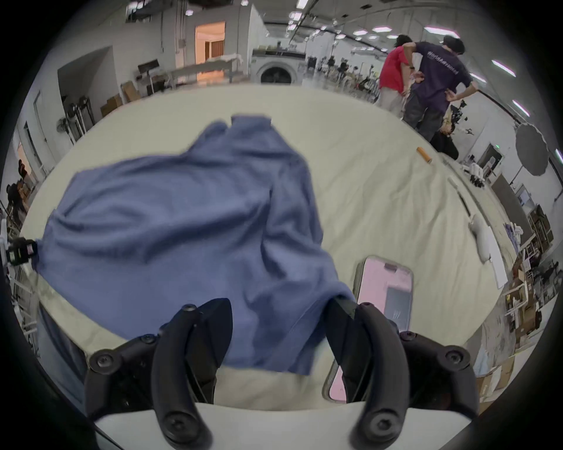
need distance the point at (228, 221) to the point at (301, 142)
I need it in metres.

My estimate is 0.260 metres.

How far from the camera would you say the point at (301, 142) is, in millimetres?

Maybe 313 millimetres.

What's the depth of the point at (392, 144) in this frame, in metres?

About 0.398 metres.

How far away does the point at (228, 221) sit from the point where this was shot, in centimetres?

Its depth is about 13.3 centimetres.

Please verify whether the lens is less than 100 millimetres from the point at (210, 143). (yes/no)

No

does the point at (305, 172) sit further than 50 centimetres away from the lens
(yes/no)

No

